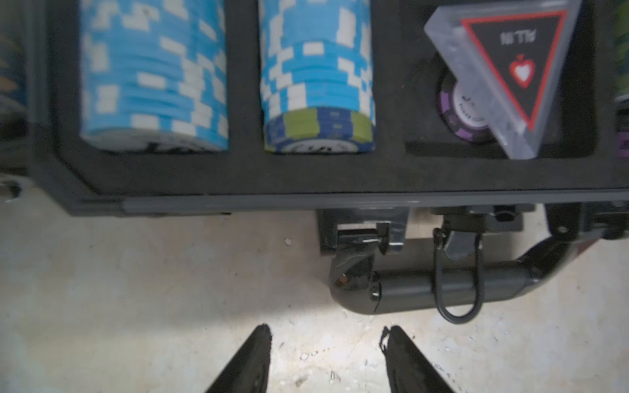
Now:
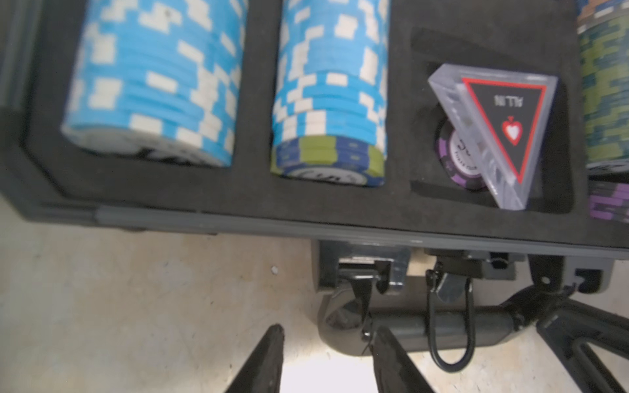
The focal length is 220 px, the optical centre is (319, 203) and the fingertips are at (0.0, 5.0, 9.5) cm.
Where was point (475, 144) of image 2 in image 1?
[481, 93]
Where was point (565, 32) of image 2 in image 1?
out of view
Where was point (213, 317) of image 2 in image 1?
[239, 286]
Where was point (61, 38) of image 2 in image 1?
[66, 50]
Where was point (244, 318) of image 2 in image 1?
[265, 285]
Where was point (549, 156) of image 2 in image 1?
[569, 94]
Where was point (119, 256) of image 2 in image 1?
[154, 239]
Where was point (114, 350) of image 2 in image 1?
[163, 317]
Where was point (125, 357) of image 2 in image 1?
[172, 322]
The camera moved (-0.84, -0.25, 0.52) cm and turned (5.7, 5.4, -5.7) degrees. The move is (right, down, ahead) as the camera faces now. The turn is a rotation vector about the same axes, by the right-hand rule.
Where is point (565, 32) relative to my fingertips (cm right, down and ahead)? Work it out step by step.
Match in image 1: out of view, so can't triangulate
Depth by eye ≈ 12.4 cm
Right of the camera ≈ 13.8 cm
Down from the camera ≈ -9.1 cm
From the fingertips = (right, down, depth) - fingertips = (13.8, -9.1, 12.4) - (0.0, 5.0, 9.5) = (13.8, -14.1, 2.9) cm
Between the fingers? no
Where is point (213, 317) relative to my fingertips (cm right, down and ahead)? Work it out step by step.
Match in image 1: (239, 286)
Lens distortion: small
Without the rotation = (239, 286) rotated by (-5.7, -5.4, 5.7) degrees = (201, 306)
Disparity in x = 201 - 213 = -12 px
Pixels from centre = 201 - 319 = -118 px
Depth = (focal length · move right - pixels from centre · move ahead) / disparity = (220 · (-0.84) - (-118) · 0.52) / (-12) = (-184.8 - (-61.36)) / (-12) = -123.44 / (-12) = 10.3 cm
Right of the camera ≈ -5.0 cm
Down from the camera ≈ 5.0 cm
From the fingertips = (right, down, depth) - fingertips = (-5.0, 5.0, 10.3) - (0.0, 5.0, 9.5) = (-5.0, 0.0, 0.8) cm
Between the fingers? maybe
